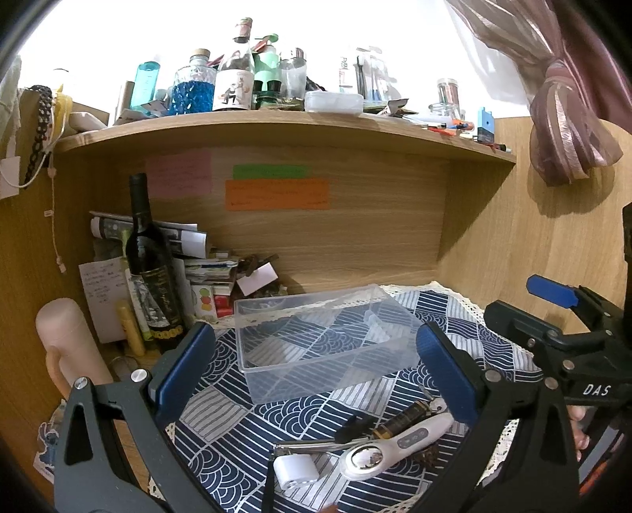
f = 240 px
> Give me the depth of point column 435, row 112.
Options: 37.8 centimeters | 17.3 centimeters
37.8 centimeters
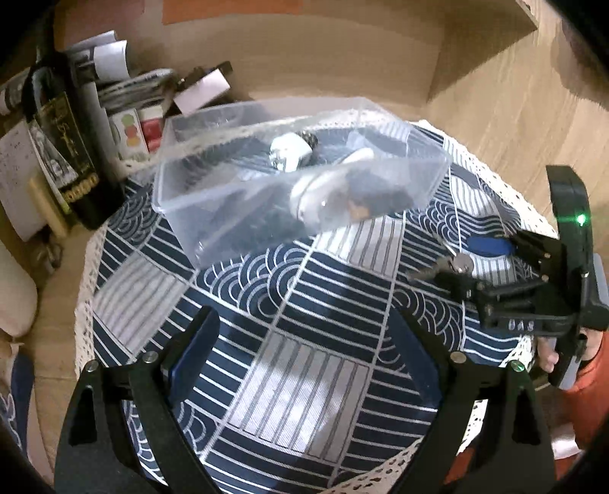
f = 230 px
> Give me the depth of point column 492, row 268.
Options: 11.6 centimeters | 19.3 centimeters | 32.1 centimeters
19.3 centimeters
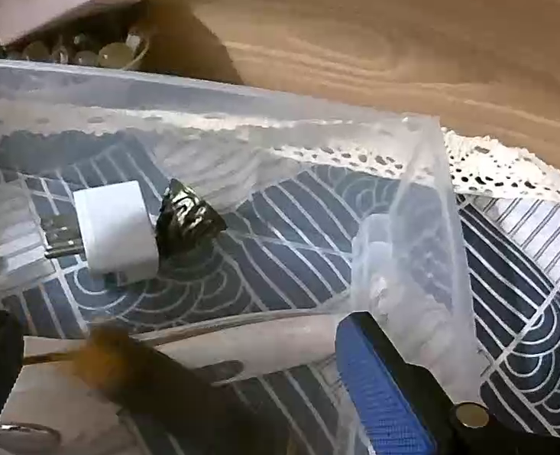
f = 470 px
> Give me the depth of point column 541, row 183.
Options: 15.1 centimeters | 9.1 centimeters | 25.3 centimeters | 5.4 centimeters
25.3 centimeters
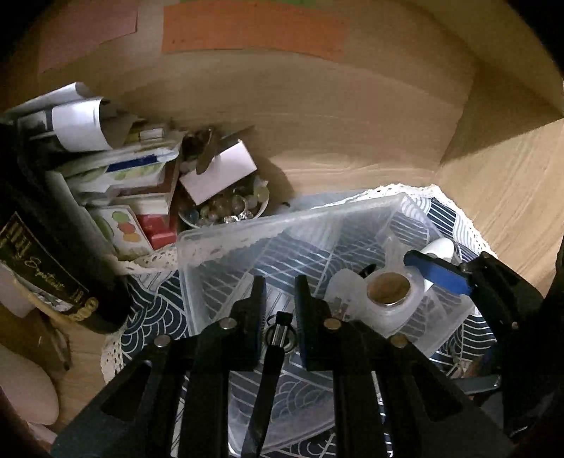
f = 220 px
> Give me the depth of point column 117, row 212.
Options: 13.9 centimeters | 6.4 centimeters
13.9 centimeters
